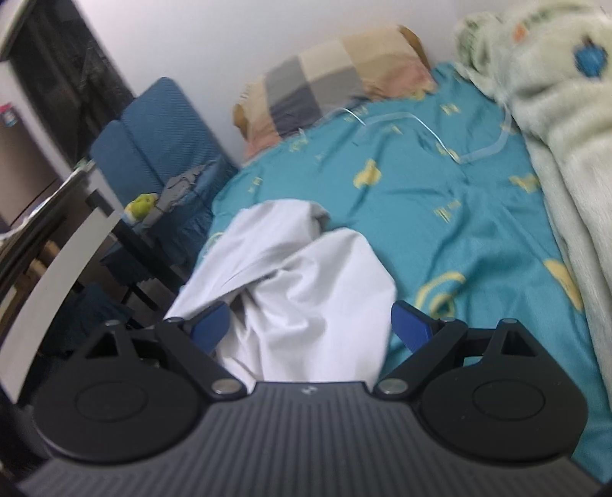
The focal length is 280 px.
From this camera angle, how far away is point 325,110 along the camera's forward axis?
88.8 cm

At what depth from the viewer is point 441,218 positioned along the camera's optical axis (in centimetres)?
35.7

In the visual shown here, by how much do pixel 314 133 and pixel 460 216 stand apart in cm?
60.7

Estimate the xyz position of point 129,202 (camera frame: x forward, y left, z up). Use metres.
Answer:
(1.346, 1.008, 0.196)

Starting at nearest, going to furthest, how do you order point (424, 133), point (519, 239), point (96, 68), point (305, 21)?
1. point (519, 239)
2. point (424, 133)
3. point (305, 21)
4. point (96, 68)

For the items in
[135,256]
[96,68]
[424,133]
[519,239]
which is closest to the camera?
[519,239]

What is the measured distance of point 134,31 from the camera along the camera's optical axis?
3.056ft

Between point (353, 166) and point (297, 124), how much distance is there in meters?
0.443

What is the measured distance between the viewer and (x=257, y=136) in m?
1.007

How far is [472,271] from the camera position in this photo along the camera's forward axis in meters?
0.256

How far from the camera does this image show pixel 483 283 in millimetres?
258

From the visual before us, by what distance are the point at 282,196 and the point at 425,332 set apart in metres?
0.563

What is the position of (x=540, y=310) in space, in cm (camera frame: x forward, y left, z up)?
(20.3, -22.4, -7.1)

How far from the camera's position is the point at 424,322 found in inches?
3.92

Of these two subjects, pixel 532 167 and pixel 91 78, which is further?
pixel 91 78

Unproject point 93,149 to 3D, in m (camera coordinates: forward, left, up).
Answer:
(1.218, 1.241, 0.504)

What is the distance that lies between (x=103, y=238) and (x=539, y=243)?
0.989 m

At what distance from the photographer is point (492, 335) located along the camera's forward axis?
0.258 ft

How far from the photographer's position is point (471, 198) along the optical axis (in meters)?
0.356

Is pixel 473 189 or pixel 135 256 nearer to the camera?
pixel 473 189

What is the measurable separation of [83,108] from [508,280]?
2.132 metres

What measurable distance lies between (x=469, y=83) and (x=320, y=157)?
19.10 inches

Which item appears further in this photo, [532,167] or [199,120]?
[199,120]
